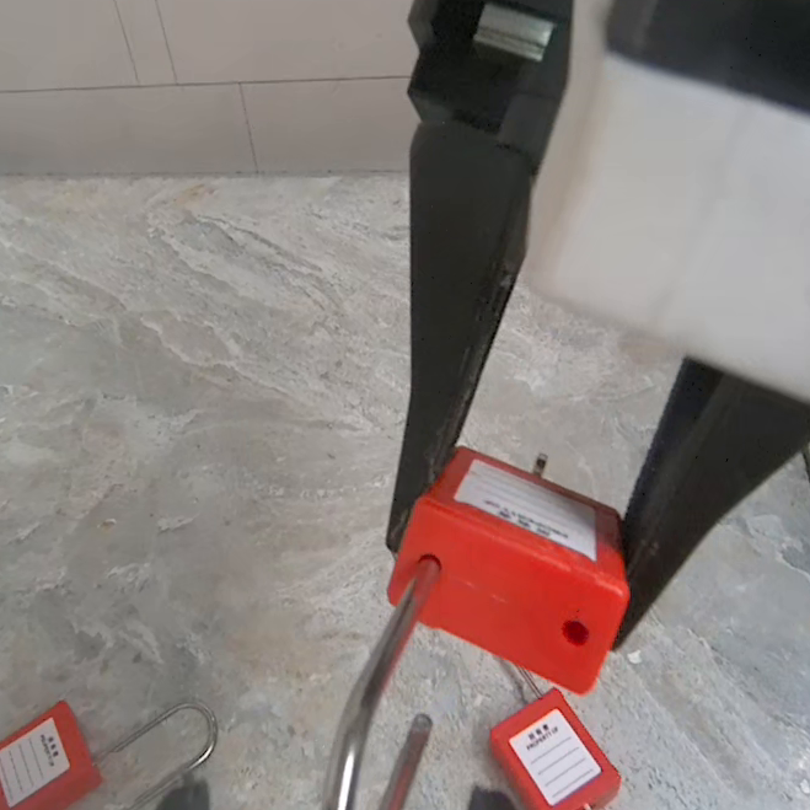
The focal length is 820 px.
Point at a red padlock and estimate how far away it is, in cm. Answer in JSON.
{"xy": [514, 538], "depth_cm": 14.3}
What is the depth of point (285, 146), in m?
0.794
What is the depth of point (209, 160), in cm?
81.7
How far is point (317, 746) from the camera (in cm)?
40.1
